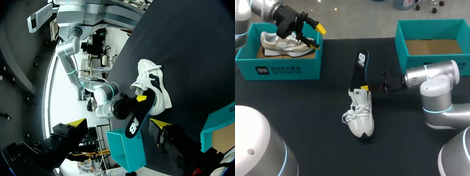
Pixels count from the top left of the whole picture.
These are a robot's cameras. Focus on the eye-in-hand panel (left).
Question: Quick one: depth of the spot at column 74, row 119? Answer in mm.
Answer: 2782 mm

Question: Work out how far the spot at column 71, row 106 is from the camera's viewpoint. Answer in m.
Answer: 2.930 m

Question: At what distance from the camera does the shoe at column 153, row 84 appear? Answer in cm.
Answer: 33.1 cm

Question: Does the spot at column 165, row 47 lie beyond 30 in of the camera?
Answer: Nope

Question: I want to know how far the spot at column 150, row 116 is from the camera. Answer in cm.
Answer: 43.7 cm

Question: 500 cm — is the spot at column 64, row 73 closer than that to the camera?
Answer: Yep

